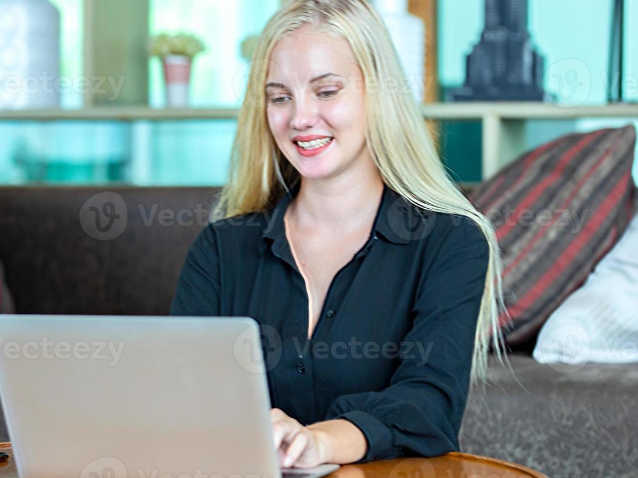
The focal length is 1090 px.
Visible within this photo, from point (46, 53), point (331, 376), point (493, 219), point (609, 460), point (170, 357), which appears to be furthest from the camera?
point (46, 53)

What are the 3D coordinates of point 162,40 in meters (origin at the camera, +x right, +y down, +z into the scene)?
(-0.45, -0.57, 3.11)

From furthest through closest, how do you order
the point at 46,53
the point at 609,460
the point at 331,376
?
the point at 46,53, the point at 609,460, the point at 331,376

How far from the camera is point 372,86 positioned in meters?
1.60

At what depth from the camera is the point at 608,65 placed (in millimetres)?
3053

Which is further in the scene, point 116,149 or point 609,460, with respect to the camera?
point 116,149

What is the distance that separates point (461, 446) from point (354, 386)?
506mm

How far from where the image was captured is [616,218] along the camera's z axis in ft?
7.58

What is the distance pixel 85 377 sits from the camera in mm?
1013

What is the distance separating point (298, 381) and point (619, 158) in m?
1.12

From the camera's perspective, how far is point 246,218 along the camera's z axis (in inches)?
67.7

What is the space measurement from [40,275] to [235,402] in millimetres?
1850

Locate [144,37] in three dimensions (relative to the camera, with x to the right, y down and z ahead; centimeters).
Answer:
(-54, -62, 335)

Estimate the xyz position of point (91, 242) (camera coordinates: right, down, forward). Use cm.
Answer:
(-57, 1, 271)

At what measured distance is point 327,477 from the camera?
1107mm

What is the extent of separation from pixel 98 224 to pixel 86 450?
172 cm

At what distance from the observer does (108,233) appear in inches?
107

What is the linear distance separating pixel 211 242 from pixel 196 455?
2.34ft

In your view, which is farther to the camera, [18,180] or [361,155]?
[18,180]

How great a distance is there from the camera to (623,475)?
1.85 m

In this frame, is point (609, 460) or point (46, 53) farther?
point (46, 53)

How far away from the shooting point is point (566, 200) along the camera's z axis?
2.33 m

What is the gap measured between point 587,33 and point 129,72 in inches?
53.1
